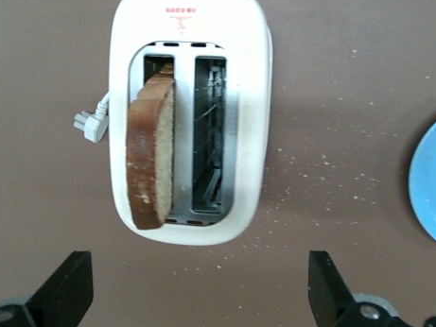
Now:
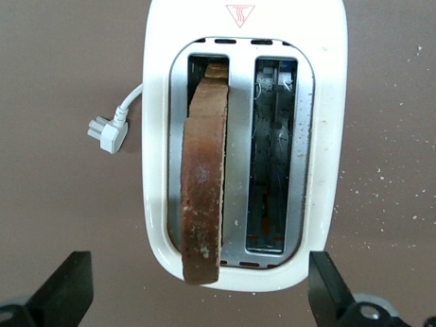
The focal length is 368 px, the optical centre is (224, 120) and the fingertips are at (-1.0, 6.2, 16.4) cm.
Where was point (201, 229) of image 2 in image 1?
[140, 180]
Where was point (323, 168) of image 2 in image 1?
[248, 143]
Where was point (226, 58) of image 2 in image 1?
[172, 57]
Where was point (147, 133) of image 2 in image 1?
[112, 117]
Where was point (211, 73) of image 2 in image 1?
[165, 70]
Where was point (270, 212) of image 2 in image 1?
[215, 183]
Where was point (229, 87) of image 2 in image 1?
[174, 80]
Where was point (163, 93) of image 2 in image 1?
[123, 85]
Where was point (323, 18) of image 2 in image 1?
[244, 26]
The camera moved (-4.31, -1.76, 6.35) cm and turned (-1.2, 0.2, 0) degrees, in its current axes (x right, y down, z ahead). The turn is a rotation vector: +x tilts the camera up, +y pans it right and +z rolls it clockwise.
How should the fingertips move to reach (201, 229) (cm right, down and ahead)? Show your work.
In image 1: (140, 180)
Lens distortion: small
With the camera's turn undone = (140, 180) rotated by (1.2, -0.2, 0) degrees = (139, 172)
Disparity in x = 139 - 201 = -62 px
Pixels from centre = 139 - 224 = -85 px
Depth = (focal length * move right - pixels from centre * move ahead) / disparity = (368 * (-4.31) - (-85) * 6.35) / (-62) = (-1586.08 - (-539.75)) / (-62) = -1046.33 / (-62) = 16.9 cm
Right of the camera = (x - centre x) * depth / focal length = (201 - 224) * 16.9 / 368 = -1.1 cm
Down from the camera = (y - centre y) * depth / focal length = (229 - 120) * 16.9 / 368 = 5.0 cm
Offset = (right, down, depth) - fingertips = (-1.1, 5.0, 16.9) - (-1.0, 6.2, 16.4) = (-0.1, -1.2, 0.5) cm
Between the fingers? maybe
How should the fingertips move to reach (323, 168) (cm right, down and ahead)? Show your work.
In image 1: (248, 143)
Lens distortion: small
With the camera's turn undone = (248, 143) rotated by (1.2, -0.2, 0) degrees = (247, 135)
Disparity in x = 247 - 323 = -76 px
Pixels from centre = 247 - 224 = 23 px
Depth = (focal length * move right - pixels from centre * move ahead) / disparity = (368 * (-4.31) - 23 * 6.35) / (-76) = (-1586.08 - 146.05) / (-76) = -1732.13 / (-76) = 22.8 cm
Right of the camera = (x - centre x) * depth / focal length = (323 - 224) * 22.8 / 368 = 6.1 cm
Down from the camera = (y - centre y) * depth / focal length = (168 - 120) * 22.8 / 368 = 3.0 cm
Offset = (right, down, depth) - fingertips = (6.1, 3.0, 22.8) - (-1.0, 6.2, 16.4) = (7.1, -3.2, 6.4) cm
Between the fingers? no
